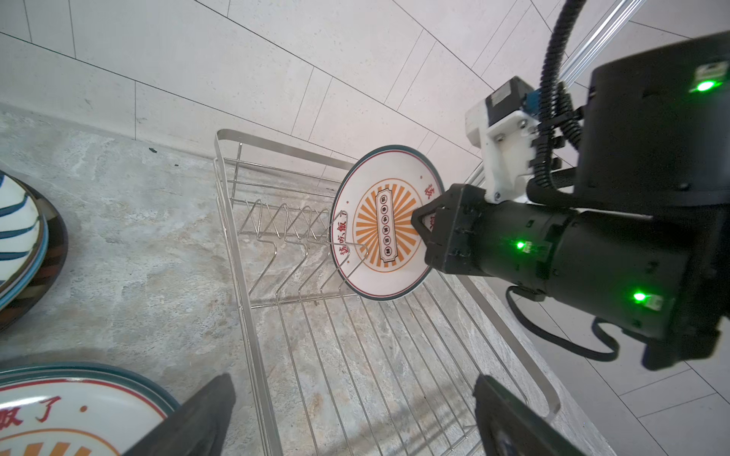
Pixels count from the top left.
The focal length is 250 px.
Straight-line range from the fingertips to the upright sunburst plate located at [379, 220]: 25.4 cm.
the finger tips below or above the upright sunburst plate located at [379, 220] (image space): Below.
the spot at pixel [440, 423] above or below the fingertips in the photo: Below.
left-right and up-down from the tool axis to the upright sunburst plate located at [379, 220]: 3.9 cm to the right / 3.8 cm down.
